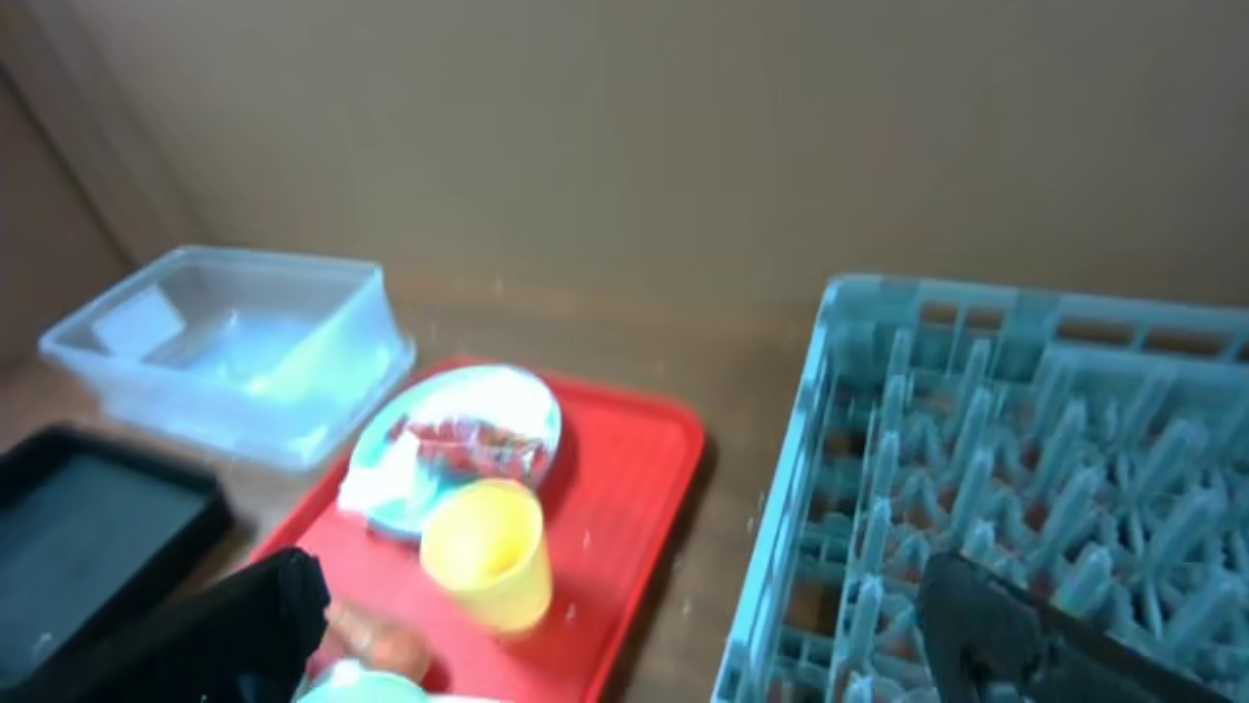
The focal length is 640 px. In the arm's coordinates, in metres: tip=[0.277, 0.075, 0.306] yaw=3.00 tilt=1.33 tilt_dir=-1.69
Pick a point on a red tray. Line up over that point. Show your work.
Red tray: pixel (613, 489)
Where the gripper would land: below the image
Gap right in the image: about -0.042 m
Gap up in the image: about 0.276 m
Image right, in the arm's axes = (cos(yaw), sin(yaw)) = (cos(3.00), sin(3.00)) = (-0.990, 0.141)
Image up, in the arm's axes = (-sin(yaw), cos(yaw)) = (-0.141, -0.990)
Move = gap right * image right + gap up * image up = -0.042 * (-0.990, 0.141) + 0.276 * (-0.141, -0.990) = (0.003, -0.279) m
Target = tip + move = (0.277, 0.075) + (0.003, -0.279) = (0.280, -0.204) m
Distance to move = sqrt(0.003^2 + (-0.279)^2) = 0.279 m
Lined up before moving (within 0.02 m)? 0.279 >= 0.02, so no
